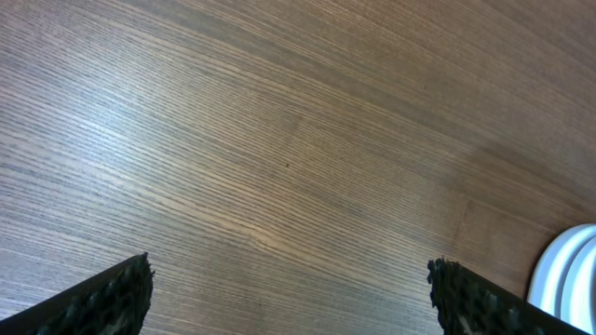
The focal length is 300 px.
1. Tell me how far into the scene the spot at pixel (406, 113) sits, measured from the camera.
25.0 centimetres from the camera.
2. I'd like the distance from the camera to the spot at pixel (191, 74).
Estimated at 20.9 centimetres.
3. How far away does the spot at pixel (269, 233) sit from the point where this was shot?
Roughly 21.4 centimetres.
